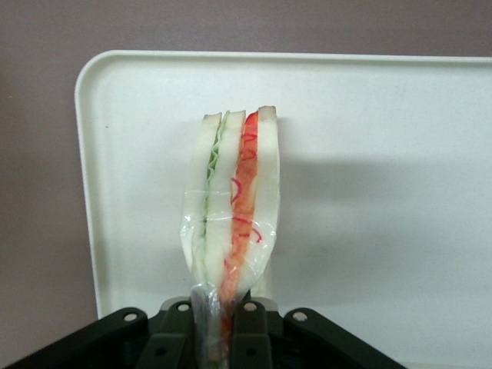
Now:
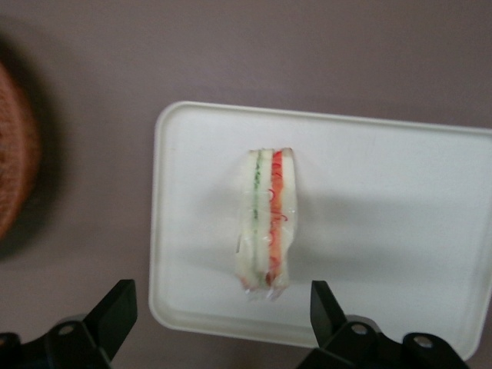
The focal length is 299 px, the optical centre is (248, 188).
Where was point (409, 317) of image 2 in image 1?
[455, 336]
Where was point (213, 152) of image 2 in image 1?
[166, 126]
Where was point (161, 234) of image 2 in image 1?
[107, 247]
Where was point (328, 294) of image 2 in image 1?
on the gripper
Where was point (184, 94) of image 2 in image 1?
[113, 41]
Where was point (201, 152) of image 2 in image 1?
[148, 127]
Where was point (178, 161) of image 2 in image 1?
[117, 142]
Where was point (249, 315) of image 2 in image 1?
hidden
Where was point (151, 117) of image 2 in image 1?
[70, 79]
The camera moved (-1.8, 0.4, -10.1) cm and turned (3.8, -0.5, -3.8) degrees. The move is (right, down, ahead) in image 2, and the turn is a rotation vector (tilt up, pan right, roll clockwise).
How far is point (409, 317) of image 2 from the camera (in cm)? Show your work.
Match in image 1: (455, 336)
Lens distortion: small
With the camera's turn undone = (455, 336) rotated by (-3.8, 0.5, 3.8) degrees = (455, 377)
Disparity in y = 377 - 317 = 60 px
Pixels from centre = 377 - 188 = 189 px
Depth = (focal length * move down - pixels from centre * move ahead) / disparity = (299 * 0.4 - 189 * (-10.1)) / 60 = (119.6 - (-1908.9)) / 60 = 2028.5 / 60 = 33.8 cm
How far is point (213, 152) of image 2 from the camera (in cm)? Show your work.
Match in image 1: (166, 126)
Lens distortion: small
With the camera's turn undone = (166, 126) rotated by (-3.8, 0.5, 3.8) degrees = (173, 141)
Disparity in x = 173 - 213 = -40 px
Pixels from centre = 173 - 248 = -75 px
Depth = (focal length * move right - pixels from centre * move ahead) / disparity = (299 * (-1.8) - (-75) * (-10.1)) / (-40) = (-538.2 - 757.5) / (-40) = -1295.7 / (-40) = 32.4 cm
